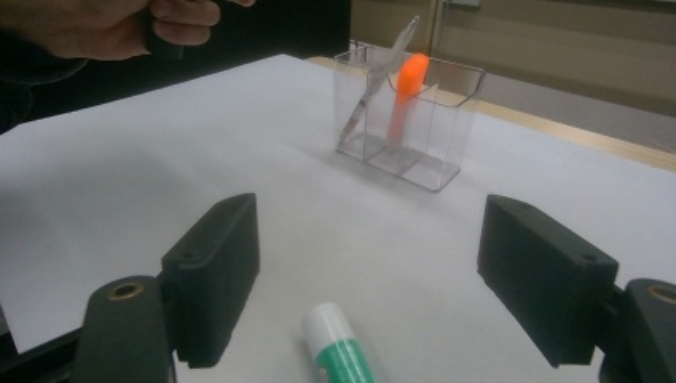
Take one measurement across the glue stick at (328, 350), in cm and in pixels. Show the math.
True size ≈ 2.3 cm
Edge pixels: (313, 357), (354, 340)
Apparent size = √((354 − 313)² + (357 − 340)²) = 44 px
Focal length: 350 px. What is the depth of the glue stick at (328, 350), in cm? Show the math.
Depth = focal length × true size ÷ apparent size = 350 × 2.3 ÷ 44 = 18.3 cm
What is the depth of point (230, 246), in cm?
7.7
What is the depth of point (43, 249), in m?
0.264
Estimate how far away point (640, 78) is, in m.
1.310
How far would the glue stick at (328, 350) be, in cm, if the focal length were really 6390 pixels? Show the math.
Depth = focal length × true size ÷ apparent size = 6390 × 2.3 ÷ 44 = 334.0 cm
